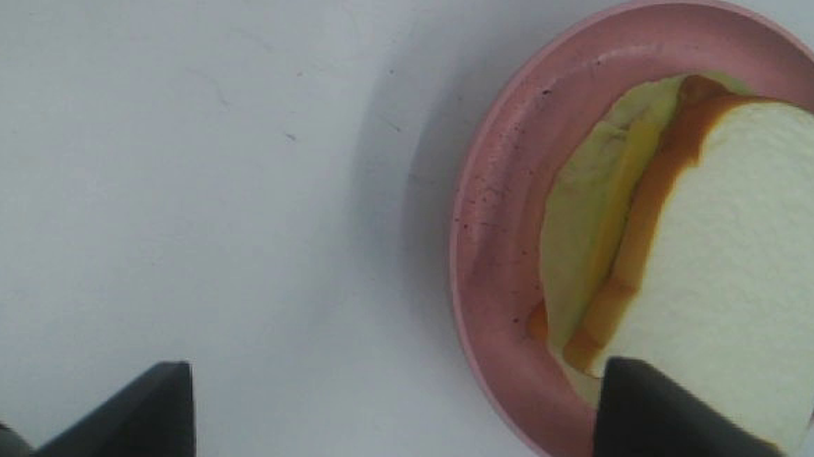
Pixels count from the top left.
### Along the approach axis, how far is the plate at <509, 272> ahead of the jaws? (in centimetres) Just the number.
18.1

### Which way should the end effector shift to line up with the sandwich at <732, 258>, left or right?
right

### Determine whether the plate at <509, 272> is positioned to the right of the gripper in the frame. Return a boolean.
True

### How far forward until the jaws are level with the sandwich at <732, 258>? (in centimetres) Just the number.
15.3

